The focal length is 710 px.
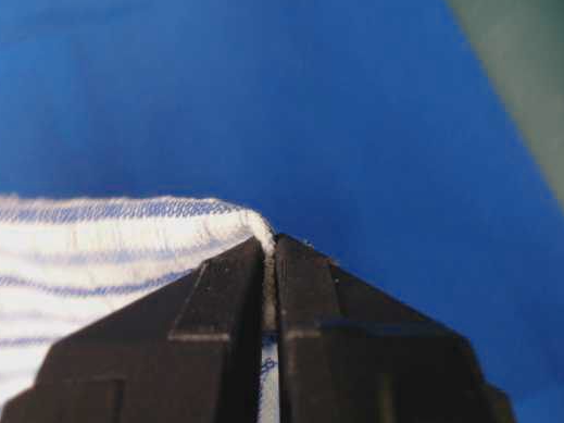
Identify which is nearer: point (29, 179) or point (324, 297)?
point (324, 297)

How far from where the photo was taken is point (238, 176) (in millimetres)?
346

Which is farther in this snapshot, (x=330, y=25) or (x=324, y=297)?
(x=330, y=25)

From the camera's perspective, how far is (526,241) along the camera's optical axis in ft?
1.114

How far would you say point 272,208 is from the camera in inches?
13.36

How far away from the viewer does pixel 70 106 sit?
1.172 feet

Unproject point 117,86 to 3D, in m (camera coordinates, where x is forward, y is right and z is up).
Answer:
(0.365, -0.085, 0.064)

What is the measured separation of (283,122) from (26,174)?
12.8cm

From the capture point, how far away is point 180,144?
35.2 centimetres

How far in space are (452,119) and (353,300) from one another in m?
0.285

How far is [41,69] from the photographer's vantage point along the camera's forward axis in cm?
36.7

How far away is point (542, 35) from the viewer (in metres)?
0.379

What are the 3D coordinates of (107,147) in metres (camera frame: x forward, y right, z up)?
(0.348, -0.086, 0.032)

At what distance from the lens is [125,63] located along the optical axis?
1.219 ft

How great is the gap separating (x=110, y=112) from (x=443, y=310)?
0.190m

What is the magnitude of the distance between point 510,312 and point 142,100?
0.680ft

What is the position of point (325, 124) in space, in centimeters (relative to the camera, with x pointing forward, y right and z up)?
(36.3, 2.2, 4.5)

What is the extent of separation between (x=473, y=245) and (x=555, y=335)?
0.055m

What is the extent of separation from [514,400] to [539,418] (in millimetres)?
12

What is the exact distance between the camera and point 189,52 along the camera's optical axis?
37.8 centimetres
